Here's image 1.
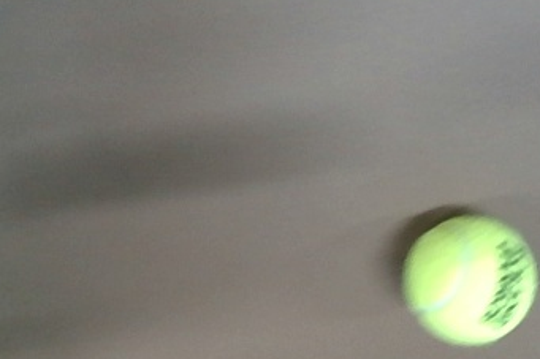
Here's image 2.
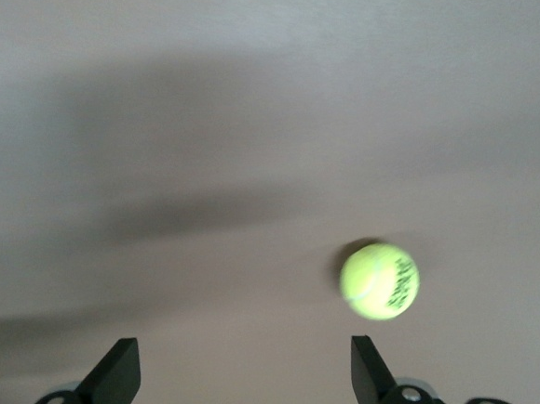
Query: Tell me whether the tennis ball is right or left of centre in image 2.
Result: Right.
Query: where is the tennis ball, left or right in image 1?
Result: Right.
